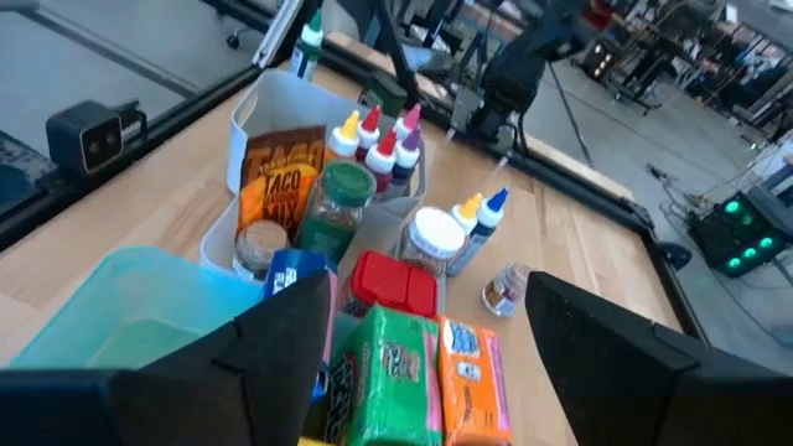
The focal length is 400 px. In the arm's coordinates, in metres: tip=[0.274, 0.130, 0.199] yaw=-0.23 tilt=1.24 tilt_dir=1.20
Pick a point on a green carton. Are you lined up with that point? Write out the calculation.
Green carton: at (395, 371)
Spot straight below the gripper: below the image
Offset right in the image: about 0.028 m
Offset up in the image: about 0.029 m
Image right, in the arm's axes = (cos(yaw), sin(yaw)) = (cos(-0.23), sin(-0.23)) = (0.974, -0.228)
Image up, in the arm's axes = (-sin(yaw), cos(yaw)) = (0.228, 0.974)
Move = offset right * image right + offset up * image up = 0.028 * (0.974, -0.228) + 0.029 * (0.228, 0.974) = (0.034, 0.022) m
New position = tip + move = (0.274, 0.130) + (0.034, 0.022) = (0.308, 0.152) m
Length of the move = sqrt(0.034^2 + 0.022^2) = 0.040 m
Lined up (within 0.02 m)? 0.040 >= 0.02, so no
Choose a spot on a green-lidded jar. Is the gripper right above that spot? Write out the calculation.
Green-lidded jar: at (337, 197)
Spot straight below the gripper: below the image
Offset right in the image: about -0.011 m
Offset up in the image: about 0.172 m
Image right, in the arm's axes = (cos(yaw), sin(yaw)) = (cos(-0.23), sin(-0.23)) = (0.974, -0.228)
Image up, in the arm's axes = (-sin(yaw), cos(yaw)) = (0.228, 0.974)
Move = offset right * image right + offset up * image up = -0.011 * (0.974, -0.228) + 0.172 * (0.228, 0.974) = (0.029, 0.170) m
New position = tip + move = (0.274, 0.130) + (0.029, 0.170) = (0.303, 0.300) m
Length of the move = sqrt(0.029^2 + 0.170^2) = 0.172 m
Lined up (within 0.02 m)? 0.172 >= 0.02, so no
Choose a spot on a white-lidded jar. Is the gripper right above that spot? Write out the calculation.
White-lidded jar: at (433, 238)
Spot straight below the gripper: below the image
Offset right in the image: about 0.068 m
Offset up in the image: about 0.159 m
Image right, in the arm's axes = (cos(yaw), sin(yaw)) = (cos(-0.23), sin(-0.23)) = (0.974, -0.228)
Image up, in the arm's axes = (-sin(yaw), cos(yaw)) = (0.228, 0.974)
Move = offset right * image right + offset up * image up = 0.068 * (0.974, -0.228) + 0.159 * (0.228, 0.974) = (0.102, 0.139) m
New position = tip + move = (0.274, 0.130) + (0.102, 0.139) = (0.376, 0.269) m
Length of the move = sqrt(0.102^2 + 0.139^2) = 0.172 m
Lined up (within 0.02 m)? 0.172 >= 0.02, so no
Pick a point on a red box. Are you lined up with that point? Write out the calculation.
Red box: at (395, 284)
Spot straight below the gripper: below the image
Offset right in the image: about 0.045 m
Offset up in the image: about 0.123 m
Image right, in the arm's axes = (cos(yaw), sin(yaw)) = (cos(-0.23), sin(-0.23)) = (0.974, -0.228)
Image up, in the arm's axes = (-sin(yaw), cos(yaw)) = (0.228, 0.974)
Move = offset right * image right + offset up * image up = 0.045 * (0.974, -0.228) + 0.123 * (0.228, 0.974) = (0.072, 0.110) m
New position = tip + move = (0.274, 0.130) + (0.072, 0.110) = (0.346, 0.240) m
Length of the move = sqrt(0.072^2 + 0.110^2) = 0.131 m
Lined up (within 0.02 m)? 0.131 >= 0.02, so no
